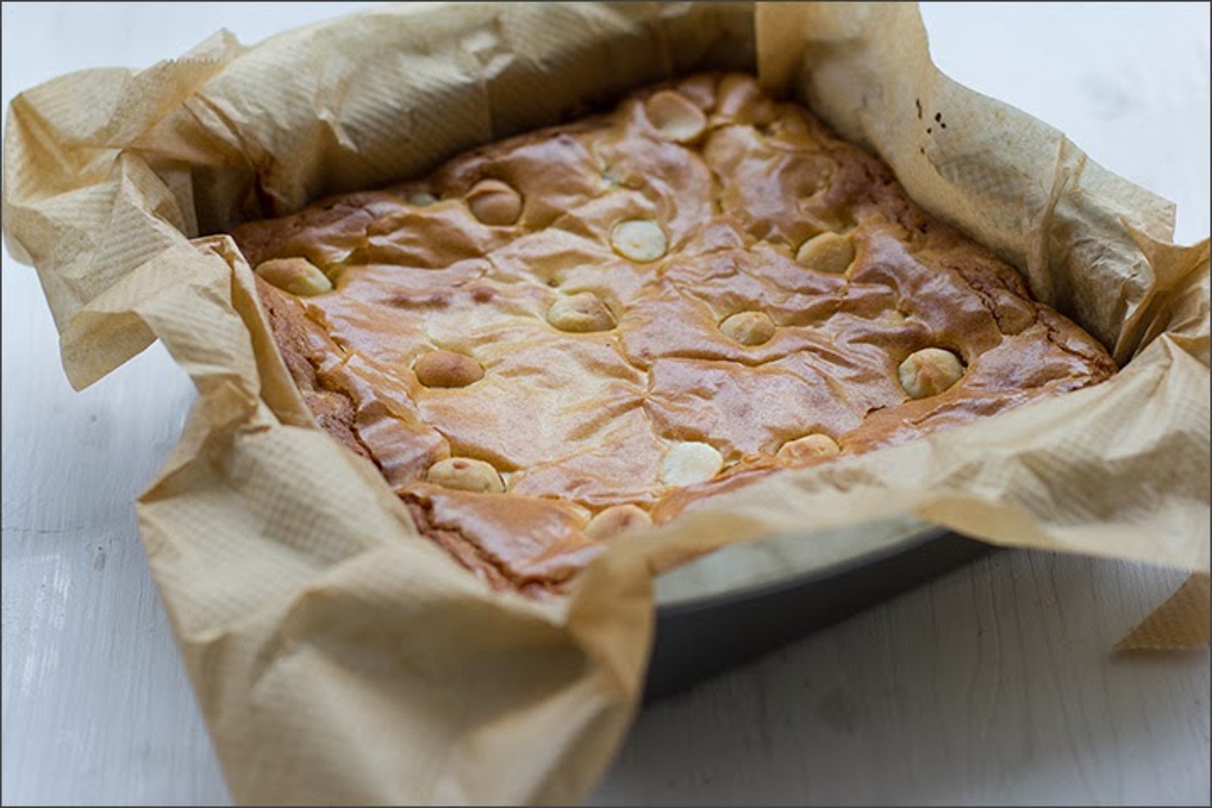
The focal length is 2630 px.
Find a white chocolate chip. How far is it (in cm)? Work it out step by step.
Location: (465, 475)
Endpoints: (429, 470), (504, 481)
Span in the image = sqrt((504 - 429)^2 + (481 - 470)^2) = 76 px
True span ≈ 2.0 cm
Depth = focal length * true span / span in the image = 2630 * 2.0 / 76 = 69.2 cm
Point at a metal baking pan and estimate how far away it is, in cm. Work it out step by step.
Location: (787, 592)
Endpoints: (655, 642), (984, 544)
Span in the image = sqrt((984 - 655)^2 + (642 - 544)^2) = 343 px
True span ≈ 8.4 cm
Depth = focal length * true span / span in the image = 2630 * 8.4 / 343 = 64.4 cm
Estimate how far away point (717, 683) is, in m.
0.671
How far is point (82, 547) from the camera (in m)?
0.720
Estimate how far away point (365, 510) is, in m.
0.631
